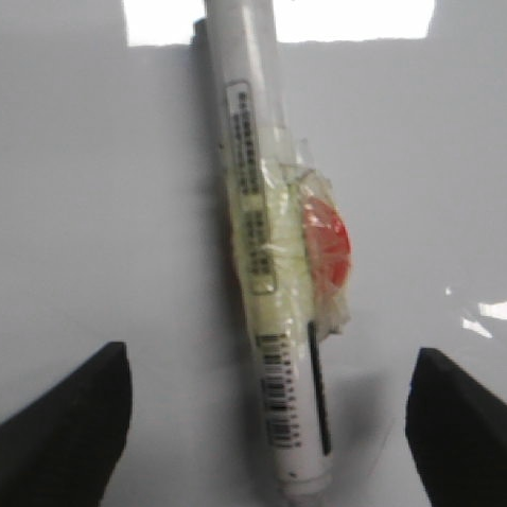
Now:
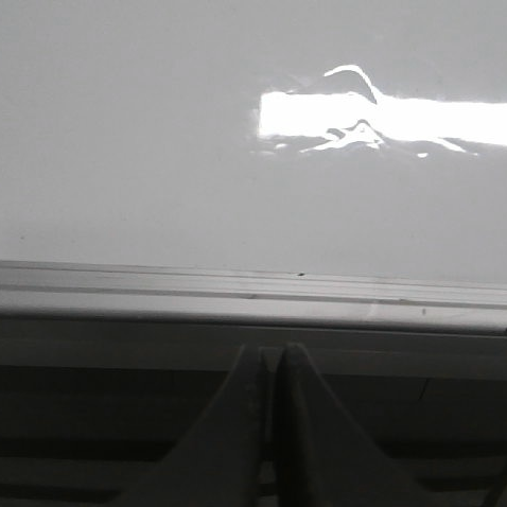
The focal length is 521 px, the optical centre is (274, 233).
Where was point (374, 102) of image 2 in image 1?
out of view
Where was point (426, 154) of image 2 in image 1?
out of view
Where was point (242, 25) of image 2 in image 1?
out of view
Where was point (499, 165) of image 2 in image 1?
out of view
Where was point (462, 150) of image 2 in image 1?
out of view
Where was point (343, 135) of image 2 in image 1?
out of view
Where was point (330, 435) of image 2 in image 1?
on the gripper
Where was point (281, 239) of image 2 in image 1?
out of view
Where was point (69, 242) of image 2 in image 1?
out of view
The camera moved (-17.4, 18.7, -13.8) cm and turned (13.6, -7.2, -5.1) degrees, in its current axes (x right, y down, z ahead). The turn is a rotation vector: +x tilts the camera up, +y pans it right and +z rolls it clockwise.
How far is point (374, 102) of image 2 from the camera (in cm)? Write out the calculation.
Match in image 1: out of view, so can't triangulate
Depth ≈ 23.2 cm
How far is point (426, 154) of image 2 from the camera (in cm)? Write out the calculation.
Match in image 1: out of view, so can't triangulate
Depth ≈ 23.0 cm
